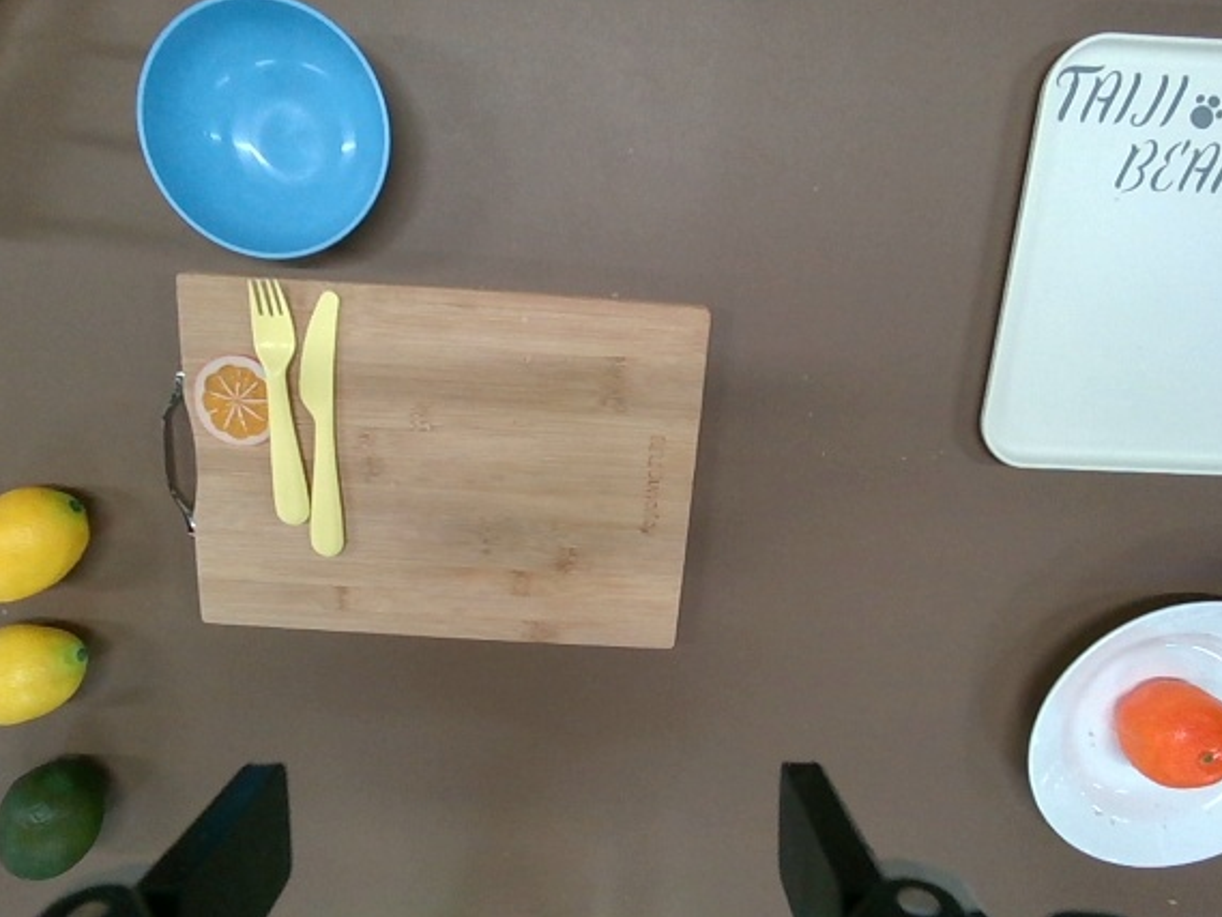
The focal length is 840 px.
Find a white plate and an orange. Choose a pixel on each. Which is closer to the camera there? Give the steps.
White plate: at (1113, 812), depth ≈ 63.9 cm
Orange: at (1175, 731), depth ≈ 57.3 cm
Comparison: 57.3 < 63.9
Closer: orange
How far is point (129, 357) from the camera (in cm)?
52.8
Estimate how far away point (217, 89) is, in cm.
46.5
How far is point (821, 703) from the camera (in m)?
0.613
